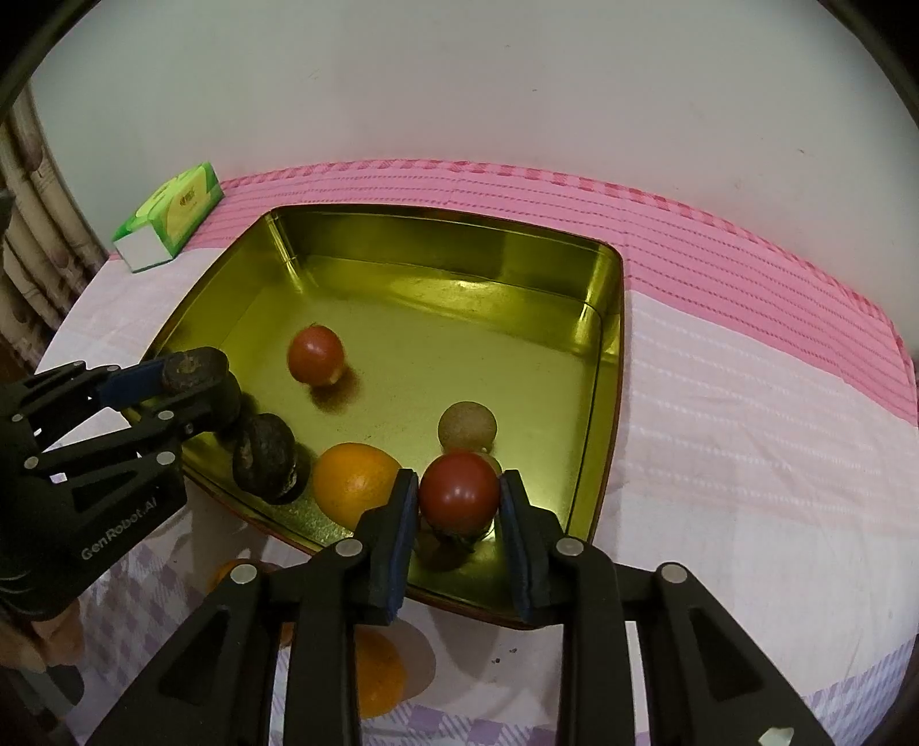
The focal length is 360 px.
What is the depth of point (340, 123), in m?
0.294
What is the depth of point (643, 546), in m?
0.133
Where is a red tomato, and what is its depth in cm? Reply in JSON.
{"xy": [458, 493], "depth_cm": 10.6}
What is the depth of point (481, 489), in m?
0.108
